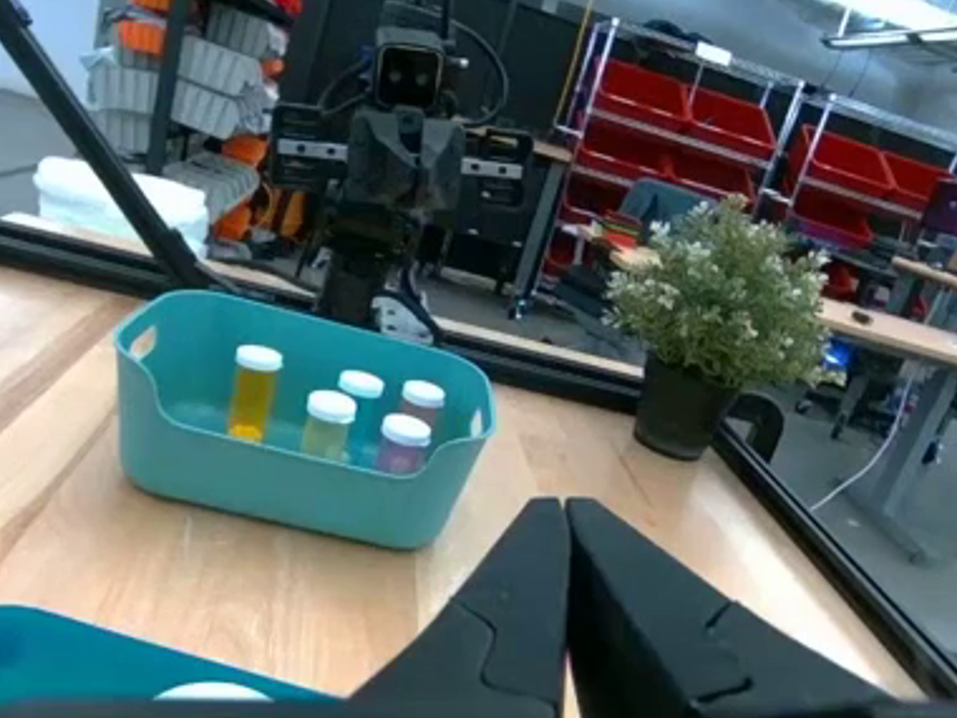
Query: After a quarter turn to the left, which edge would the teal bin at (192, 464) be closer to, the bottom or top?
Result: bottom
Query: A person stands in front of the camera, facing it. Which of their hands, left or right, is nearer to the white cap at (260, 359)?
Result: right
